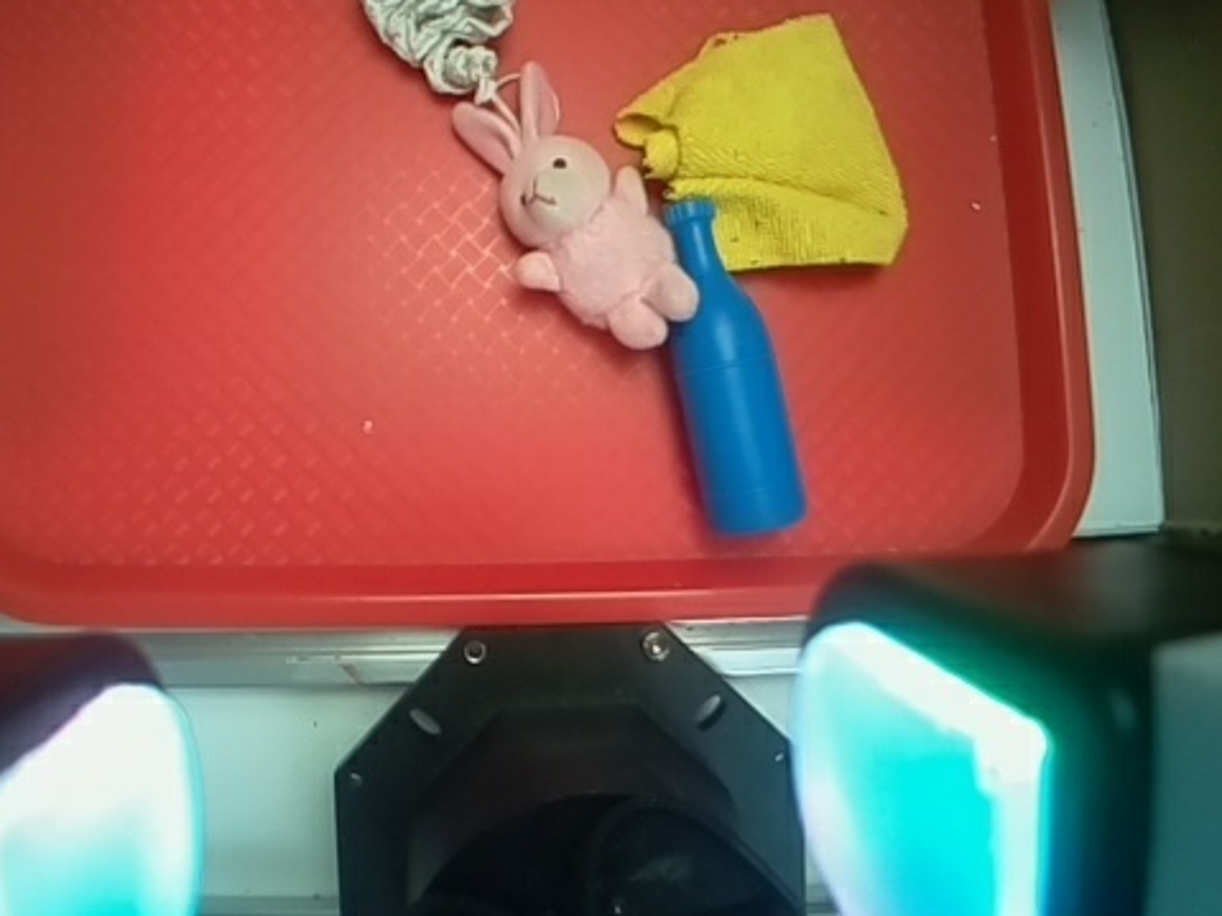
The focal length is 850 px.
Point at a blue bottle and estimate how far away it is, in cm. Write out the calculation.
Pixel: (730, 378)
Edge pixels: (689, 203), (761, 534)
Apparent size = sqrt((761 - 689)^2 + (534 - 203)^2) = 339 px
Physical size ≈ 10.9 cm
Distance = focal length * physical size / apparent size = 850 * 10.9 / 339 = 27.3 cm
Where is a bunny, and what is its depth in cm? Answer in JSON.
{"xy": [580, 220], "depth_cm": 26.8}
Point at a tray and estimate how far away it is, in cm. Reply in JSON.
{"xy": [184, 429], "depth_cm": 29.4}
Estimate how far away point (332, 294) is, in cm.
29.7
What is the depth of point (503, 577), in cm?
28.5
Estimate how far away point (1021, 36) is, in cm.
29.8
